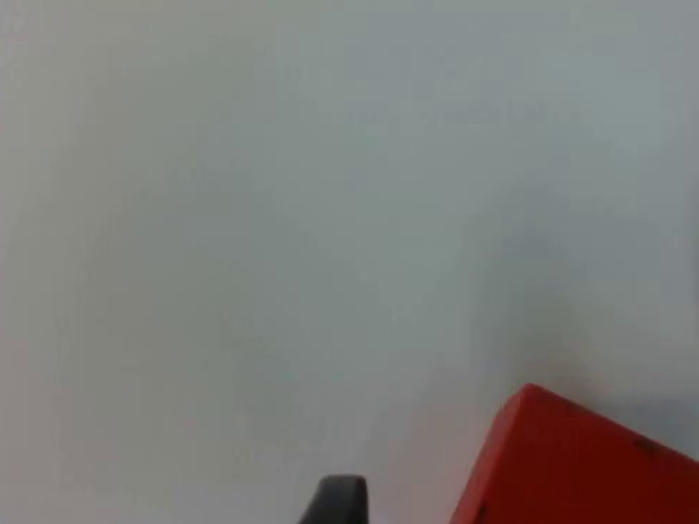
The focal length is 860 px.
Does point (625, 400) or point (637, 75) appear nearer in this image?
point (625, 400)

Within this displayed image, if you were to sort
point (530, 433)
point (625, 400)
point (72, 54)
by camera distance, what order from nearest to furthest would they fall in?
1. point (530, 433)
2. point (625, 400)
3. point (72, 54)

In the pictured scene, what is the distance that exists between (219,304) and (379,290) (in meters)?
0.05

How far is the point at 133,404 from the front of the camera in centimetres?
24.6

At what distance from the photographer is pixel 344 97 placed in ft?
0.92

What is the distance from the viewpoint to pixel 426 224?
26.4 cm

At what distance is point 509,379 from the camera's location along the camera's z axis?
247mm

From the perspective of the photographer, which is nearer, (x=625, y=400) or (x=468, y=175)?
(x=625, y=400)

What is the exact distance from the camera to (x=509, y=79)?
281mm

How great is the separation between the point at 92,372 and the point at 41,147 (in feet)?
0.24

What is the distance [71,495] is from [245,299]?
71mm

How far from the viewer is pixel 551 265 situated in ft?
0.85

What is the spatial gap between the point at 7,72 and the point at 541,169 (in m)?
0.17

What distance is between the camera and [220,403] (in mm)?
246

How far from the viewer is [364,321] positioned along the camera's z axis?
254 mm

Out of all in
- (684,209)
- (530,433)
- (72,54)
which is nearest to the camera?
(530,433)

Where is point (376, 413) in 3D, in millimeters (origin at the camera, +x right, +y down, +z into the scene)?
(8, 43, 244)

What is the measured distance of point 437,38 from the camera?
286 millimetres

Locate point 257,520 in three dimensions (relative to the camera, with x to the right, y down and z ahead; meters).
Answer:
(-0.025, 0.070, 0.235)

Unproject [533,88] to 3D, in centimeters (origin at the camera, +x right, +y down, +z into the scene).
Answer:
(5.9, -5.6, 27.9)

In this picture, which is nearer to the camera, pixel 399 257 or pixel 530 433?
pixel 530 433

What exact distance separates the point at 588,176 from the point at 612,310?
44 millimetres
